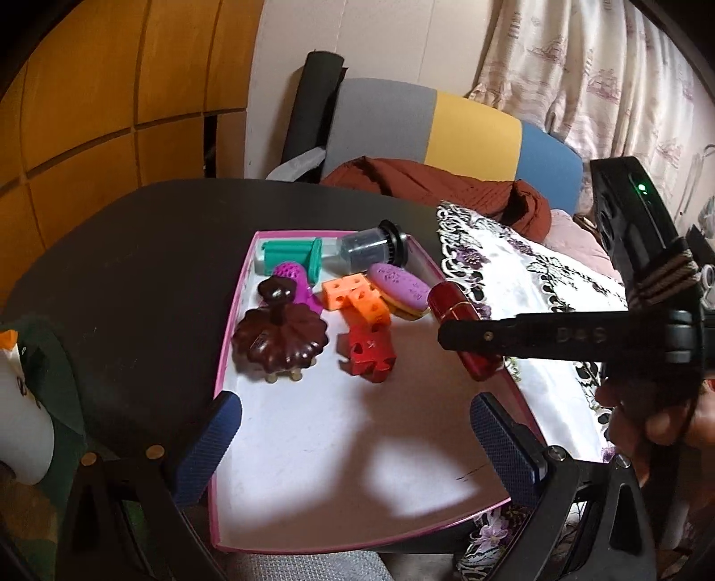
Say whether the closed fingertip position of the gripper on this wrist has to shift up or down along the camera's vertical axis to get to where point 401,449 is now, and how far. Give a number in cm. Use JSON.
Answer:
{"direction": "down", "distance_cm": 4.9}

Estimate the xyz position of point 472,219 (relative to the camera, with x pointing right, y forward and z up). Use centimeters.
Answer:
(23.3, 48.9, 18.5)

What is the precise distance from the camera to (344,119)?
2.824 feet

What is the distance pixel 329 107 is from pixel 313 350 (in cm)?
113.9

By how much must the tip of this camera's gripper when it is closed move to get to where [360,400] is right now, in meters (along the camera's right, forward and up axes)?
(0.004, 0.046, -0.024)

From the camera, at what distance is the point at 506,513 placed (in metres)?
0.12

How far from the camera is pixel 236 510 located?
108mm

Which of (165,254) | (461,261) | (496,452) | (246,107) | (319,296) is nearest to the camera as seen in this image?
(496,452)

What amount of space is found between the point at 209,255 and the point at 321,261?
13.5 cm

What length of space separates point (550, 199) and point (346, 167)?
87.4cm

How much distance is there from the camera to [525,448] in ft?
0.22

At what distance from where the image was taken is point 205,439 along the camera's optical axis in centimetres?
7.4

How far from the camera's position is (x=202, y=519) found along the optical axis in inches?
4.05

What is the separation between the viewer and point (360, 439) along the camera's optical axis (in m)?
0.15

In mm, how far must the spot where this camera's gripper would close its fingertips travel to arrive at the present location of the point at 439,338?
65

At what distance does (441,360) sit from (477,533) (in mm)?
137

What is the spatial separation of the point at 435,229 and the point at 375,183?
0.44 metres

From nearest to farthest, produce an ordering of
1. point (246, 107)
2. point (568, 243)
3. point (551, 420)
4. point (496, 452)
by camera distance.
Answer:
point (496, 452) → point (551, 420) → point (568, 243) → point (246, 107)

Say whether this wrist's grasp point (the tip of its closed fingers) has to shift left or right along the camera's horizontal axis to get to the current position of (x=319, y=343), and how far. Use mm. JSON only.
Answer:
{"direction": "left", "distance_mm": 22}

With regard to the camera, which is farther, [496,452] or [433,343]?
[433,343]

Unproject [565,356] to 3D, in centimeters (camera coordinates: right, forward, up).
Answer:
(7.6, 7.6, -1.6)

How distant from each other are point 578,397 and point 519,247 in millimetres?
353

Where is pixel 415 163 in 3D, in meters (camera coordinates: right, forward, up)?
(0.203, 0.812, 0.503)

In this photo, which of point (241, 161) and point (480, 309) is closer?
point (480, 309)

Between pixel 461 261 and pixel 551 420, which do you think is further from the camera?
pixel 461 261

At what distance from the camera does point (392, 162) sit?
0.80 meters

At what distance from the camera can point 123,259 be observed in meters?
0.26
